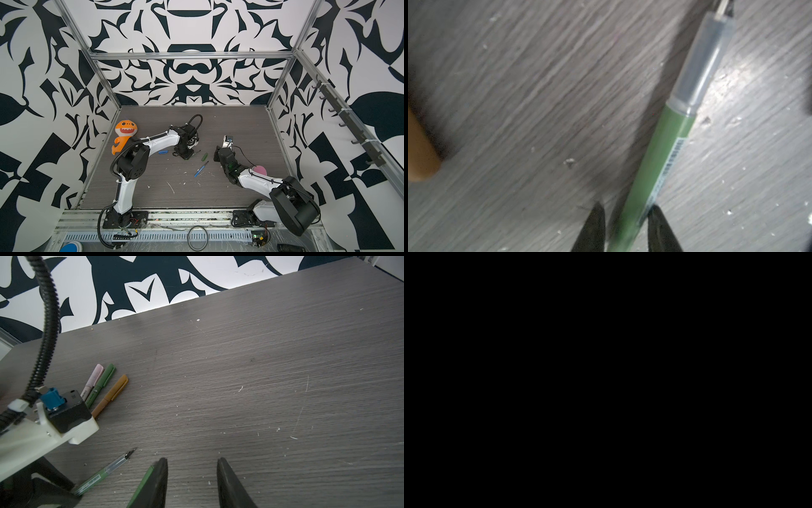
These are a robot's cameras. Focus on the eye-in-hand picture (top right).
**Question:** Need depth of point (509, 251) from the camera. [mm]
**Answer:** 113 millimeters

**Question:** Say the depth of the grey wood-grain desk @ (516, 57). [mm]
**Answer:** 69 millimeters

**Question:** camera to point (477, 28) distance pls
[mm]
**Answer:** 65 millimeters

